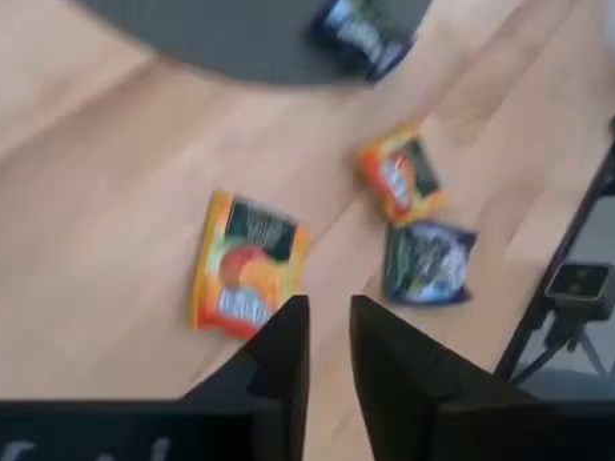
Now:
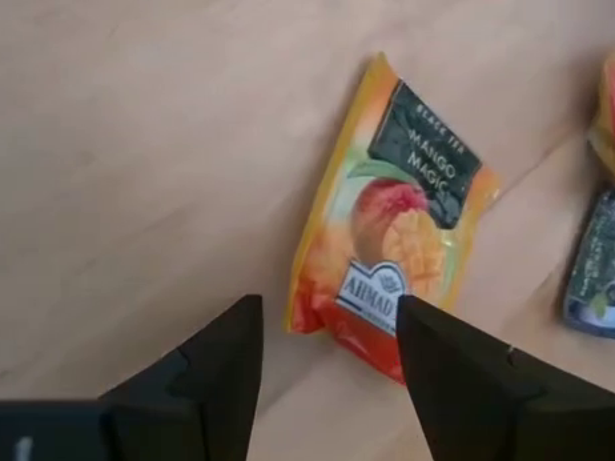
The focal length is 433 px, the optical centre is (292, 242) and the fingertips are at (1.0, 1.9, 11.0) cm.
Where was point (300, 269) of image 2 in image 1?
[197, 300]
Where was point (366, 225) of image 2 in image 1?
[228, 273]
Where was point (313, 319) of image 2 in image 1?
[208, 322]
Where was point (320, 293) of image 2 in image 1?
[208, 309]
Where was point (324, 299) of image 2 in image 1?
[211, 311]
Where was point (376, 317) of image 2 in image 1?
[243, 316]
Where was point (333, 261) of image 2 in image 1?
[214, 293]
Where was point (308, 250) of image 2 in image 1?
[200, 290]
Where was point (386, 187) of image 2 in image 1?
[237, 251]
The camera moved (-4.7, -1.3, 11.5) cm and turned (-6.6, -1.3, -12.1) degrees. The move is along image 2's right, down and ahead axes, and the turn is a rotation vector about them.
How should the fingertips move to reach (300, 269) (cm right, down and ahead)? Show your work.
Same point in image 1: (197, 300)
Lens distortion: small
Corrected for the turn = (197, 300) rotated by (6.6, 1.3, 12.1) degrees = (203, 230)
Parallax in x = 203 - 300 = -97 px
Pixels from centre = 203 - 292 = -89 px
Depth = (focal length · move right - pixels from centre · move ahead) / parallax = (433 · (-4.7) - (-89) · 11.5) / (-97) = (-2035.1 - (-1023.5)) / (-97) = -1011.6 / (-97) = 10.4 cm
Right of the camera = (x - centre x) · depth / focal length = (300 - 292) · 10.4 / 433 = 0.2 cm
Down from the camera = (y - centre y) · depth / focal length = (269 - 242) · 10.4 / 433 = 0.6 cm
From the fingertips = (right, down, depth) - fingertips = (0.2, 0.6, 10.4) - (1.0, 1.9, 11.0) = (-0.8, -1.3, -0.6) cm
Between the fingers? maybe
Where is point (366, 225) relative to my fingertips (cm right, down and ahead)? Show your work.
Same point in image 1: (228, 273)
Lens distortion: small
Corrected for the turn = (228, 273) rotated by (6.6, 1.3, 12.1) degrees = (238, 210)
Parallax in x = 238 - 366 = -128 px
Pixels from centre = 238 - 292 = -54 px
Depth = (focal length · move right - pixels from centre · move ahead) / parallax = (433 · (-4.7) - (-54) · 11.5) / (-128) = (-2035.1 - (-621)) / (-128) = -1414.1 / (-128) = 11.0 cm
Right of the camera = (x - centre x) · depth / focal length = (366 - 292) · 11.0 / 433 = 1.9 cm
Down from the camera = (y - centre y) · depth / focal length = (225 - 242) · 11.0 / 433 = -0.4 cm
From the fingertips = (right, down, depth) - fingertips = (1.9, -0.4, 11.0) - (1.0, 1.9, 11.0) = (0.9, -2.3, 0.0) cm
Between the fingers? no
